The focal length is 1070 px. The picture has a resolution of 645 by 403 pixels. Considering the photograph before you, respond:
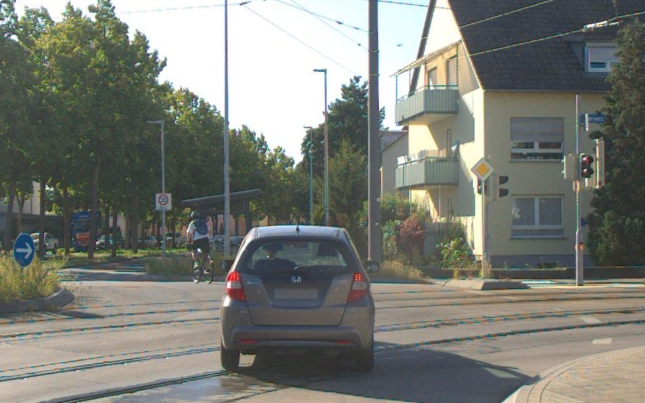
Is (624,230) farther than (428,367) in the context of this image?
Yes

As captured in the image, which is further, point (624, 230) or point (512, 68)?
point (512, 68)

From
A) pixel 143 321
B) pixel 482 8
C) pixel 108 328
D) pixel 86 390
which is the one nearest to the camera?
pixel 86 390

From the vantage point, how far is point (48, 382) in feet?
34.2

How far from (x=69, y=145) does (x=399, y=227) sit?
18048 mm

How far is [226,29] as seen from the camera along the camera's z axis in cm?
3418

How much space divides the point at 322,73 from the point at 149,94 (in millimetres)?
18271

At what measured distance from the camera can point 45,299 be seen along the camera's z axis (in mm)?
18734

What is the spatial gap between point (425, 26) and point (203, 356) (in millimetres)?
36697

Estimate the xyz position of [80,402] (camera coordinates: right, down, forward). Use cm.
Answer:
(-215, 171, 937)

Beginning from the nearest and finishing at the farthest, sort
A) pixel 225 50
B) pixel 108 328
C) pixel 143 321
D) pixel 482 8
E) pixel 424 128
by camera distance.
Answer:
pixel 108 328
pixel 143 321
pixel 225 50
pixel 482 8
pixel 424 128

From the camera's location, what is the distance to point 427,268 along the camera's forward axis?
115 ft

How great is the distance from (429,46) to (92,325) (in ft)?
110

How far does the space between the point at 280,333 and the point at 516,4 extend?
36.1m

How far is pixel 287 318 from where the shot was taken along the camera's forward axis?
10846 mm

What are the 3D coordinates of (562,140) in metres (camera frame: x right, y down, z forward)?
(9.01, -2.20, 41.01)

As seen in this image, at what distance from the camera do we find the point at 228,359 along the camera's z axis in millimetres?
11142

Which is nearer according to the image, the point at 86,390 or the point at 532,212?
the point at 86,390

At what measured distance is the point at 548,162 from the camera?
40803mm

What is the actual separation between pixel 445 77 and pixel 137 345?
33242mm

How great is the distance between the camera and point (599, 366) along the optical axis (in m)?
10.8

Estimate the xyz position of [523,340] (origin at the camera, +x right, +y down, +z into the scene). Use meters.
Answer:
(2.72, 1.80, 14.67)

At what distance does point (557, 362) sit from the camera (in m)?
12.5
